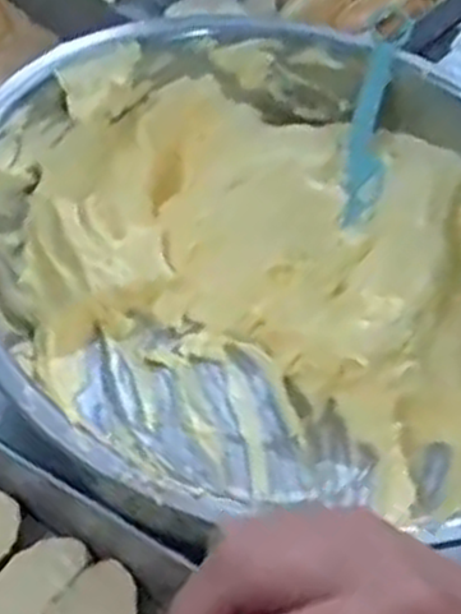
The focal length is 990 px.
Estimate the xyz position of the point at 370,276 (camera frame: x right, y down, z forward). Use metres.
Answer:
(0.092, -0.020, 0.653)

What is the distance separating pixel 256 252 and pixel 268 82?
12.0cm

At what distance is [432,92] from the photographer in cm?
68.0

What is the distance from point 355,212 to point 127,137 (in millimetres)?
160

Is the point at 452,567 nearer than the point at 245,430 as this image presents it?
Yes

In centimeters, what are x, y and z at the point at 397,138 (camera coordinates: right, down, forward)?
(11.4, -11.4, 68.4)

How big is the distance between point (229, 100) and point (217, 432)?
235mm

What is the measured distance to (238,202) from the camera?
678 millimetres

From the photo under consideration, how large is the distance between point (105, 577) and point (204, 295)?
22.1 cm

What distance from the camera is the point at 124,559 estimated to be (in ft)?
1.710

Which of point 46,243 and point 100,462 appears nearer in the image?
point 100,462

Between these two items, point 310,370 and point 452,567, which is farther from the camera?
point 310,370

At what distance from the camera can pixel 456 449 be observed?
2.123 feet

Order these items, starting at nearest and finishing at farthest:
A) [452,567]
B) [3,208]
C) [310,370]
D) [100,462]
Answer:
[452,567] → [100,462] → [3,208] → [310,370]

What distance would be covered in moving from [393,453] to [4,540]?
0.790 ft

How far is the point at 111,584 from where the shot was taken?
0.516 m

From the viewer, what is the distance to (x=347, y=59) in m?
0.682

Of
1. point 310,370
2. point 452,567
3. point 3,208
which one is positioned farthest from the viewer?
point 310,370

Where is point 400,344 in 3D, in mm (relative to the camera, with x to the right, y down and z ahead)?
(108, 24, 634)

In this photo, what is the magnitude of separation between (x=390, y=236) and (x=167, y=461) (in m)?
0.210

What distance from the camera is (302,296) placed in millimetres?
664

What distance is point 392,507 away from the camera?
0.609 metres

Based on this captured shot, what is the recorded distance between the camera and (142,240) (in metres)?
0.668
